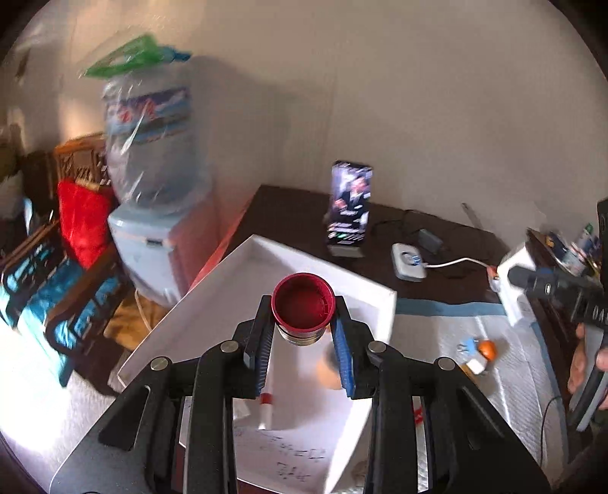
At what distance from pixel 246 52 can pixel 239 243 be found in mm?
518

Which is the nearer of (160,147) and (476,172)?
(160,147)

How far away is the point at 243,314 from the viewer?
313 millimetres

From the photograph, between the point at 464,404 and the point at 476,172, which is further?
the point at 476,172

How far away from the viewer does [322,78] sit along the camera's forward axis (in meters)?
0.491

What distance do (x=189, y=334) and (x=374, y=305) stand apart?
0.281 m

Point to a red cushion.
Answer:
(82, 220)

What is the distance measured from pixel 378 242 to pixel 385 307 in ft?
0.650

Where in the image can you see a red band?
(266, 398)

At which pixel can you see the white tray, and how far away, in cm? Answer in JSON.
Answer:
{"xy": [384, 300], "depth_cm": 34.3}

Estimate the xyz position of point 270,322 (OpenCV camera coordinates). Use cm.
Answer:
(-1.4, 3.3, 10.0)

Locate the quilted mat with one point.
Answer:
(522, 396)

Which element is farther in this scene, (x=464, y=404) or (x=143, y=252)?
(x=143, y=252)

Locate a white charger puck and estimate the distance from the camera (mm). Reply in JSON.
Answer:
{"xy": [409, 262], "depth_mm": 434}

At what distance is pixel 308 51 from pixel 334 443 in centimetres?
76.6

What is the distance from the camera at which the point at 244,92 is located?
52.6 cm

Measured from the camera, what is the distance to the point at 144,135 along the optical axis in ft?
1.253

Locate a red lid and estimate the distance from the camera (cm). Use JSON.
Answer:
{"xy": [303, 304], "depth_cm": 11.3}

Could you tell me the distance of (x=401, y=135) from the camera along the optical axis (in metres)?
0.557

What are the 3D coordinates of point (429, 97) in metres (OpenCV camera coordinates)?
(0.352, -0.414, 0.472)

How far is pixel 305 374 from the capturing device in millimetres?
258

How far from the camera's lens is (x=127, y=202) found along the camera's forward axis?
1.547ft

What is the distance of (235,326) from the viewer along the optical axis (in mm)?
297
